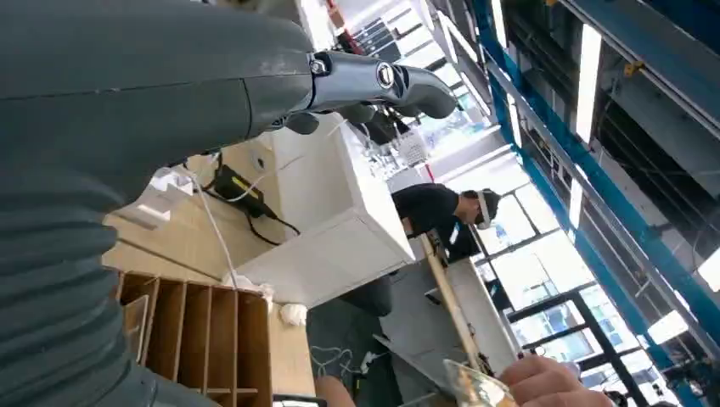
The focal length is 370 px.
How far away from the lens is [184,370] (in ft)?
1.044

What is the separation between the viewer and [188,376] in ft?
1.034

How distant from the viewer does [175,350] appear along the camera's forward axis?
1.020 ft

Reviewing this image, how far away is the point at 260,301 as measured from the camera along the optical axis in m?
0.394

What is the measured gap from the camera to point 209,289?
1.209ft

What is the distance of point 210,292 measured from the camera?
36.9cm
